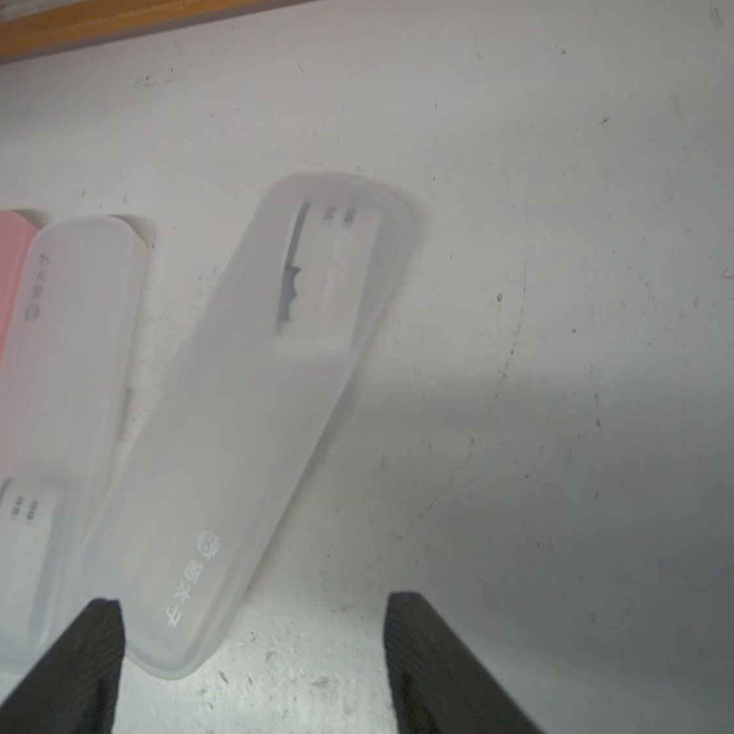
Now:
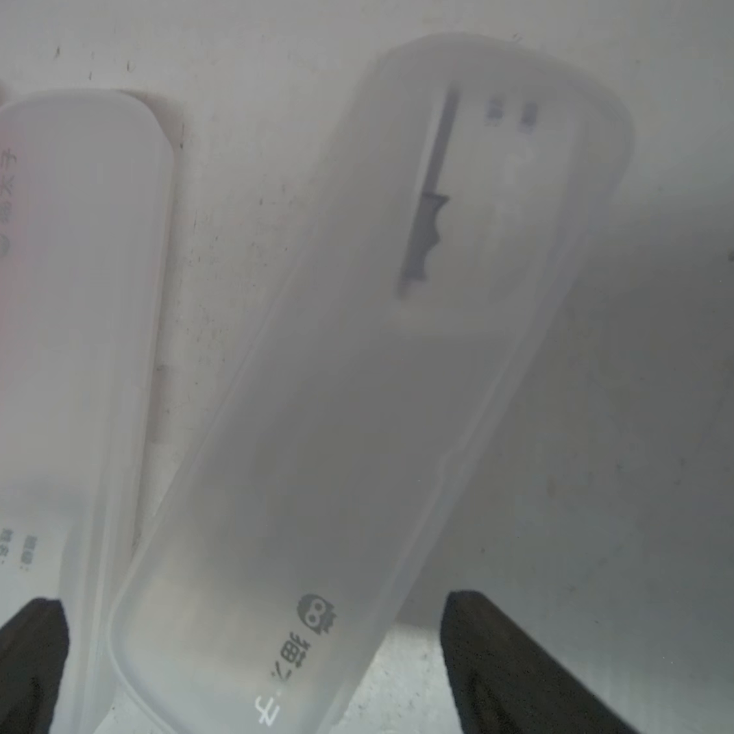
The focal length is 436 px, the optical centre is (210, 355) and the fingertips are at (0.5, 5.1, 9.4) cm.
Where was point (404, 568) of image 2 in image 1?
[272, 512]
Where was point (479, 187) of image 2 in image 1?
[318, 261]
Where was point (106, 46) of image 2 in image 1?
[112, 188]
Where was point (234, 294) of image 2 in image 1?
[176, 337]
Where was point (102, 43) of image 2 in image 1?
[109, 186]
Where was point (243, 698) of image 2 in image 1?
[159, 607]
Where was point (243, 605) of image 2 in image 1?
[164, 542]
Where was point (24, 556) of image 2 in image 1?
[29, 514]
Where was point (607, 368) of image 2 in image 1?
[414, 377]
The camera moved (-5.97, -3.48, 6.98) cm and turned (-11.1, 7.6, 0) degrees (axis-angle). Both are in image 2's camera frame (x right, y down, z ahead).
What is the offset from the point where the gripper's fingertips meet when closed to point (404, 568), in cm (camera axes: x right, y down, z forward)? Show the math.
In image 1: (272, 512)
Lens distortion: small
Corrected for the turn = (272, 512) rotated by (11.1, -7.6, 0) degrees = (212, 421)
Shift in x = 212 − 404 = -192 px
Pixels from centre = 212 − 210 = 2 px
Depth = (focal length × move right − pixels from centre × move ahead) / shift = (436 × (-5.97) − 2 × 6.98) / (-192) = (-2602.92 − 13.96) / (-192) = -2616.88 / (-192) = 13.6 cm
Right of the camera ≈ 6.0 cm
Down from the camera ≈ 6.2 cm
Offset = (right, down, depth) − fingertips = (6.0, 6.2, 13.6) − (0.5, 5.1, 9.4) = (5.5, 1.1, 4.2) cm
Between the fingers? no
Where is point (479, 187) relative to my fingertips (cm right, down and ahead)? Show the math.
In image 1: (318, 261)
Lens distortion: small
Corrected for the turn = (318, 261) rotated by (11.1, -7.6, 0) degrees = (263, 171)
Shift in x = 263 − 479 = -216 px
Pixels from centre = 263 − 210 = 53 px
Depth = (focal length × move right − pixels from centre × move ahead) / shift = (436 × (-5.97) − 53 × 6.98) / (-216) = (-2602.92 − 369.94) / (-216) = -2972.86 / (-216) = 13.8 cm
Right of the camera ≈ 8.5 cm
Down from the camera ≈ -5.0 cm
Offset = (right, down, depth) − fingertips = (8.5, -5.0, 13.8) − (0.5, 5.1, 9.4) = (8.0, -10.1, 4.4) cm
Between the fingers? no
